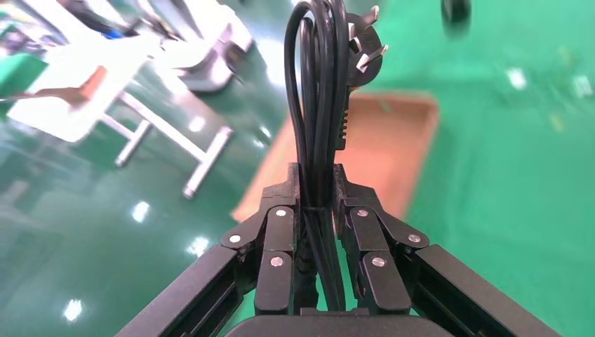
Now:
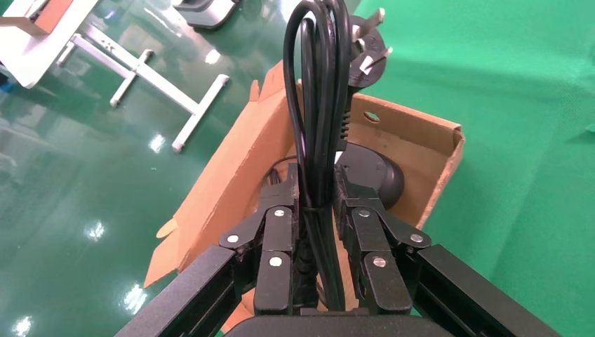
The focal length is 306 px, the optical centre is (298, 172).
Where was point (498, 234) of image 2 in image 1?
[465, 155]
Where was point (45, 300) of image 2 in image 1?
out of view
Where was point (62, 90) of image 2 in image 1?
[63, 157]
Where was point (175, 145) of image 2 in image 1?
[186, 192]
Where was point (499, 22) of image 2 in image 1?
[446, 57]
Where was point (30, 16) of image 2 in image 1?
[79, 86]
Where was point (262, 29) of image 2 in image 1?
[256, 92]
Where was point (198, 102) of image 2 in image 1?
[205, 151]
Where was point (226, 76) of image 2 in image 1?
[229, 130]
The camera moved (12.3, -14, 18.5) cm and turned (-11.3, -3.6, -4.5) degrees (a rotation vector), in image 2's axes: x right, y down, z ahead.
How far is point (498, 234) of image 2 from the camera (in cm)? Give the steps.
In image 1: (465, 155)
Lens distortion: small
With the camera's turn undone = (465, 155) rotated by (11.3, 3.6, 4.5) degrees = (499, 106)
Disparity in y = 106 − 234 = -128 px
Pixels from centre = 106 − 172 = -66 px
Depth = (focal length × move down − pixels from centre × move ahead) ÷ disparity = (306 × (-14) − (-66) × 18.5) ÷ (-128) = (-4284 − (-1221)) ÷ (-128) = -3063 ÷ (-128) = 23.9 cm
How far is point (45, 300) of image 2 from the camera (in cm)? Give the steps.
In image 1: out of view, so can't triangulate
Depth by eye ≈ 169.3 cm
